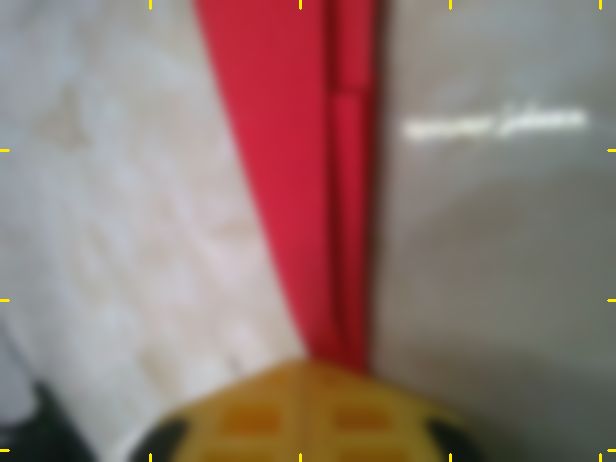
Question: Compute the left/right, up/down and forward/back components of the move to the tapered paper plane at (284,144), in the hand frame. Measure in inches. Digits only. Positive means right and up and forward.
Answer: (-0.2, 2.2, 0.1)

